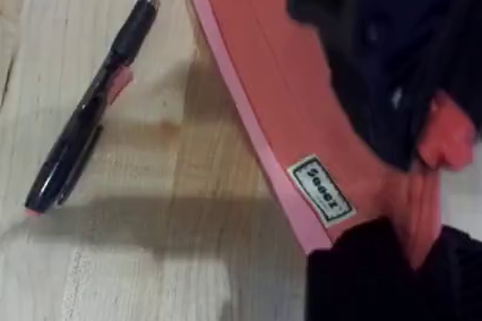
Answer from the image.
If I'm looking through this camera, how far away is the small white label in cm? No need to be exact.
Answer: 20 centimeters
Say the depth of the pen. I need it in cm. No need to be exact.
Answer: 22 centimeters
